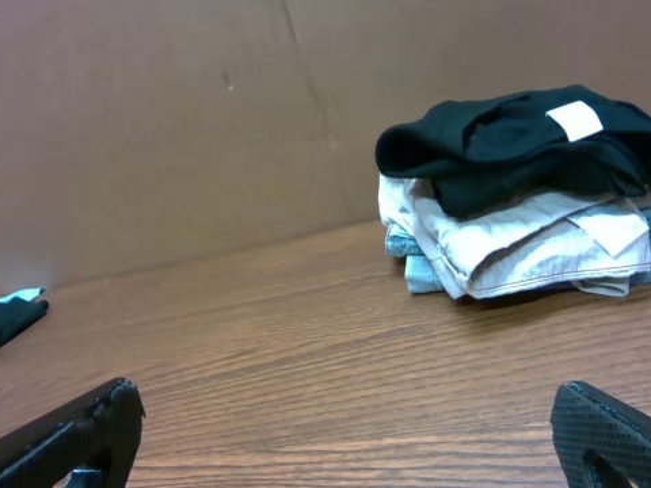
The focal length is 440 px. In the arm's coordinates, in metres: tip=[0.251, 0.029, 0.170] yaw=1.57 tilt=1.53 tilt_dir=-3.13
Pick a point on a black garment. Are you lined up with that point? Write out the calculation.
Black garment: at (492, 149)
Spot straight below the gripper: below the picture
Gap right in the picture ~ 0.103 m
Gap up in the picture ~ 0.270 m
Picture right, in the arm's axes = (cos(yaw), sin(yaw)) = (cos(1.57), sin(1.57)) = (0.001, 1.000)
Picture up, in the arm's axes = (-sin(yaw), cos(yaw)) = (-1.000, 0.001)
Move = gap right * picture right + gap up * picture up = 0.103 * (0.001, 1.000) + 0.270 * (-1.000, 0.001) = (-0.270, 0.103) m
Goal = tip + move = (0.251, 0.029) + (-0.270, 0.103) = (-0.019, 0.132) m
Length of the move = sqrt((-0.270)**2 + 0.103**2) = 0.289 m
Lined up (within 0.02 m)? 0.289 >= 0.02, so no
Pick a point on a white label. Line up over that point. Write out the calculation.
White label: at (574, 115)
Spot straight below the gripper: below the picture
Gap right in the picture ~ 0.167 m
Gap up in the picture ~ 0.273 m
Picture right, in the arm's axes = (cos(yaw), sin(yaw)) = (cos(1.57), sin(1.57)) = (0.001, 1.000)
Picture up, in the arm's axes = (-sin(yaw), cos(yaw)) = (-1.000, 0.001)
Move = gap right * picture right + gap up * picture up = 0.167 * (0.001, 1.000) + 0.273 * (-1.000, 0.001) = (-0.273, 0.167) m
Goal = tip + move = (0.251, 0.029) + (-0.273, 0.167) = (-0.022, 0.196) m
Length of the move = sqrt((-0.273)**2 + 0.167**2) = 0.320 m
Lined up to begin with (within 0.02 m)? 0.320 >= 0.02, so no
